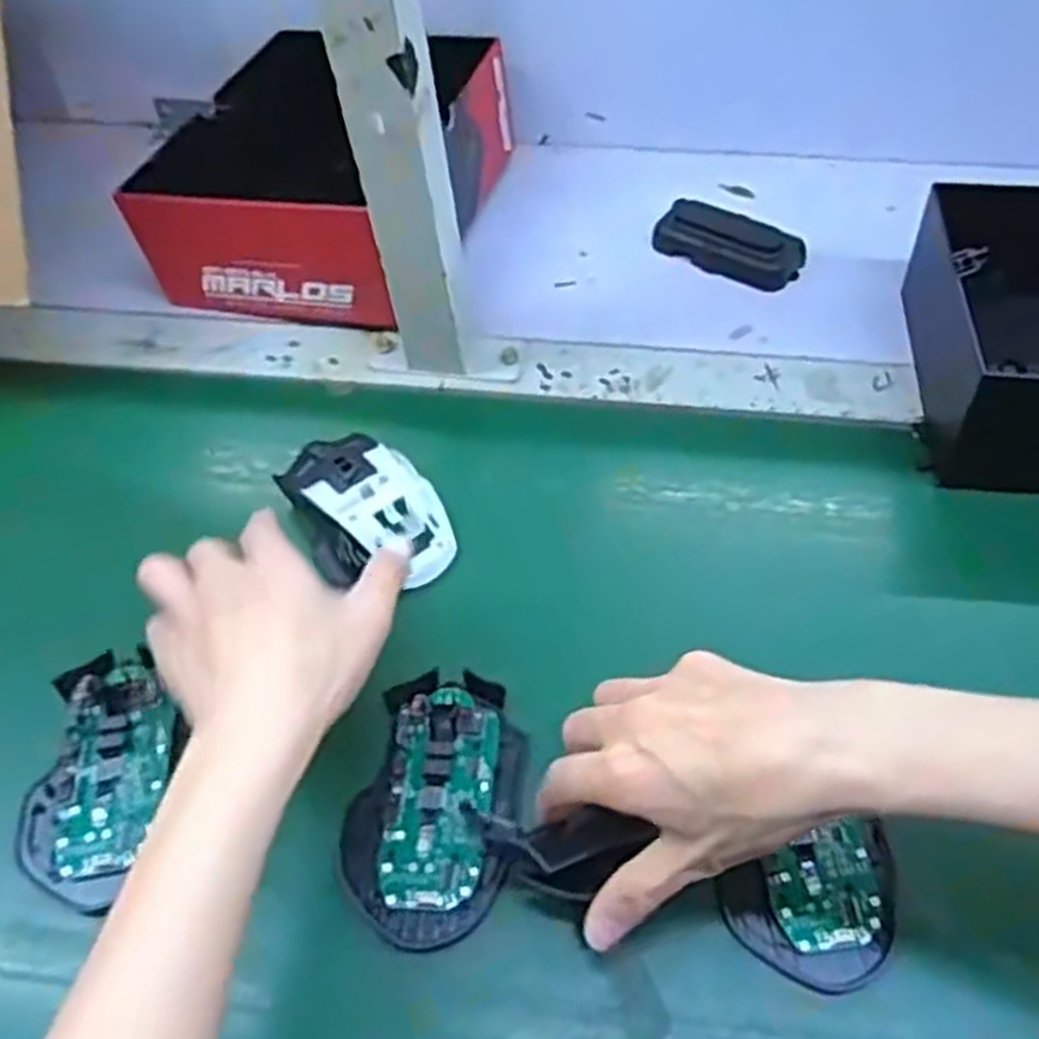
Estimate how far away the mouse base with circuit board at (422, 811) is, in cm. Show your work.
Edges: (481, 678), (392, 947)
Actual size ≈ 12.6 cm
Size in pixels = √((481 − 392)² + (947 − 678)²) = 283 px
Focal length ≈ 910 px
Depth = focal length × actual size / size in pixels = 910 × 12.6 / 283 = 40.5 cm
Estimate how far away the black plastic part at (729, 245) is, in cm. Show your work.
Edges: (656, 222), (802, 269)
Actual size ≈ 10.8 cm
Size in pixels = √((802 − 656)² + (269 − 222)²) = 153 px
Depth = focal length × actual size / size in pixels = 910 × 10.8 / 153 = 64.2 cm
